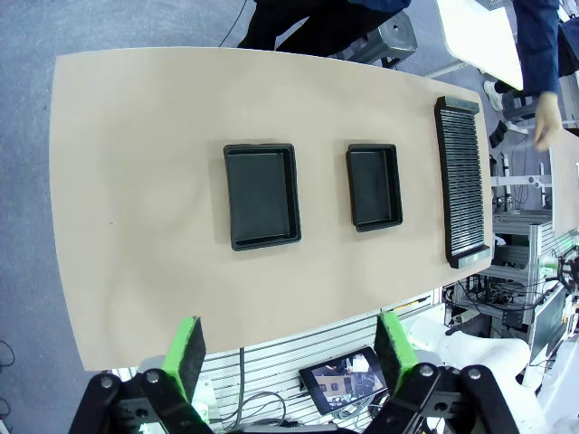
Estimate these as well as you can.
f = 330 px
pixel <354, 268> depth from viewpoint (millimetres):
726
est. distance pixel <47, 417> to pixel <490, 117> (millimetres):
3822
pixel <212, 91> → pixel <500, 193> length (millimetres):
2855
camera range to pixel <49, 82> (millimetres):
1073
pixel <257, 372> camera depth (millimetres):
791
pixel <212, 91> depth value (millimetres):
570
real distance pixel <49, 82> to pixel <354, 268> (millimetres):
1461
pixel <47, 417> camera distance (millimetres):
1104
